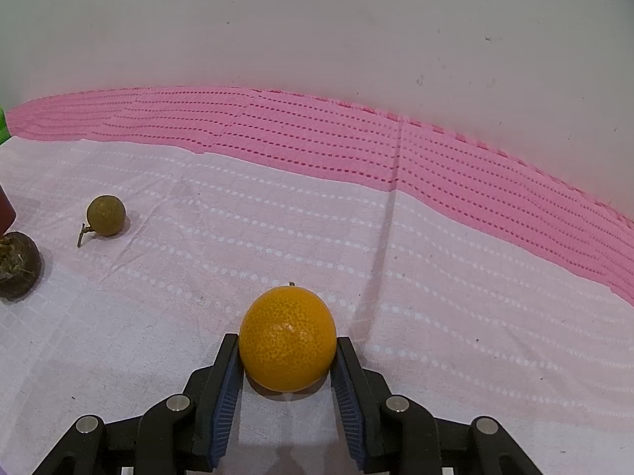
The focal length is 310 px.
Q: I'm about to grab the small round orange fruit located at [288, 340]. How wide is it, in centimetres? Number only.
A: 3
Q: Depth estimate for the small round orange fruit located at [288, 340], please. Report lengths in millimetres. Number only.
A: 100
